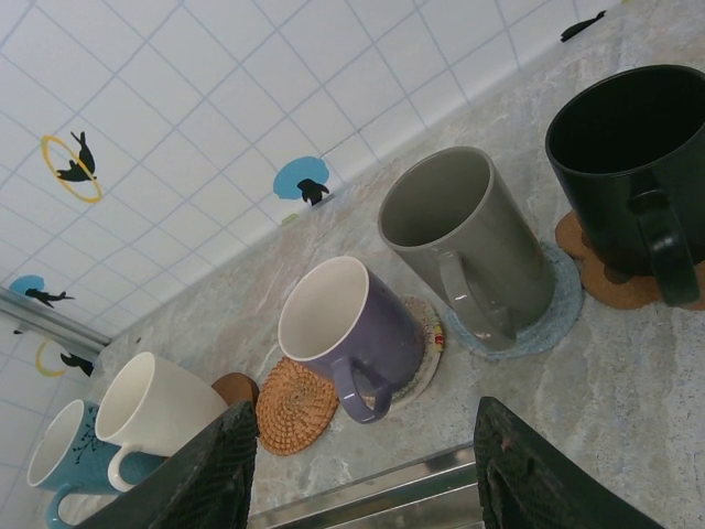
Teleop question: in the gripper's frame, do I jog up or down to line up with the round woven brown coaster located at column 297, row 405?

Move the gripper down.

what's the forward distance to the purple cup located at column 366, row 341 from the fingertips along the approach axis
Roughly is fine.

I'd say 17 centimetres.

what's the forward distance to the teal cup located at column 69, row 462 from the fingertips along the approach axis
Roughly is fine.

I'd say 20 centimetres.

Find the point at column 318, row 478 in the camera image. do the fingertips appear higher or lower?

The fingertips are higher in the camera image.

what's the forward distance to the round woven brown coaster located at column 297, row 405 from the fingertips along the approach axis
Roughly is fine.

I'd say 23 centimetres.

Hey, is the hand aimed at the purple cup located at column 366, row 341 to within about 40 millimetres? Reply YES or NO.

NO.

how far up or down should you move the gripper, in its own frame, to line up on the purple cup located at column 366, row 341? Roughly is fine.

The gripper should go 10 centimetres down.

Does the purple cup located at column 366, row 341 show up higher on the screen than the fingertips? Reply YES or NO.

YES.

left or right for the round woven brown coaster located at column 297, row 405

That's left.

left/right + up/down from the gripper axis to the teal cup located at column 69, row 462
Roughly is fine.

Go 27 centimetres left and 26 centimetres down.

